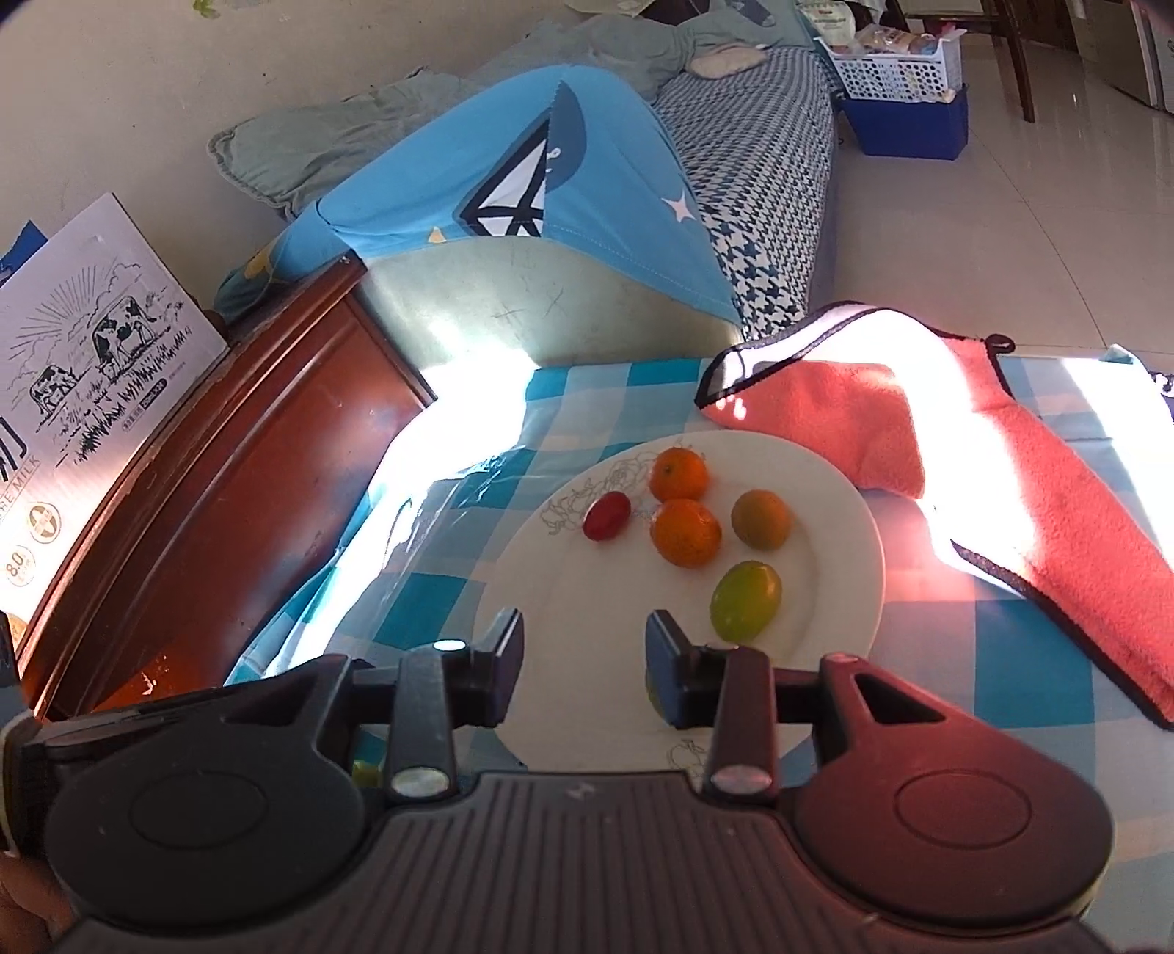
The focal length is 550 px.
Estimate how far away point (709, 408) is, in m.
0.331
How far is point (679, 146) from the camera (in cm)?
68.2
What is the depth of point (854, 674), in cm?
7.7
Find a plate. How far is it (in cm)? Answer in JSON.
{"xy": [580, 710], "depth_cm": 23.1}
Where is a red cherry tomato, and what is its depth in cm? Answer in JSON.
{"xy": [609, 514], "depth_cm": 28.9}
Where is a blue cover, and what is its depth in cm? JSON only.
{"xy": [556, 153], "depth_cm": 30.4}
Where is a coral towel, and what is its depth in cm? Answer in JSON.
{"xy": [910, 409], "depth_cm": 23.2}
